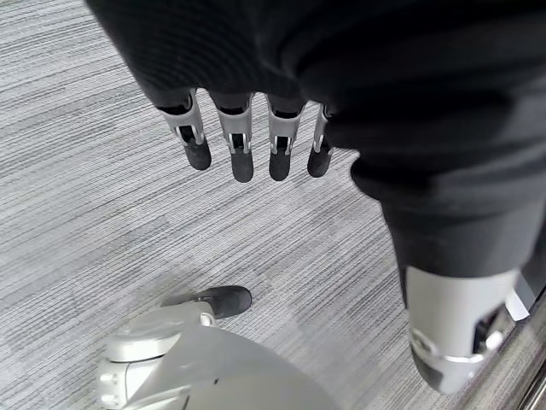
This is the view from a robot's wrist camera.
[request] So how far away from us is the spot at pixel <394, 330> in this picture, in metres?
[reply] 0.635 metres
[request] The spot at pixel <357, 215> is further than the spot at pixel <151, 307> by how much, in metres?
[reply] 0.166 metres
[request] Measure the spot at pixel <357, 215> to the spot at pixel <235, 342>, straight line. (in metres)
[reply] 0.530 metres
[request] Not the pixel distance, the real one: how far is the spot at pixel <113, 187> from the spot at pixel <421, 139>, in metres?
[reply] 0.602 metres
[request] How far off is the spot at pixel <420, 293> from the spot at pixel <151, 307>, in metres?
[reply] 0.540 metres
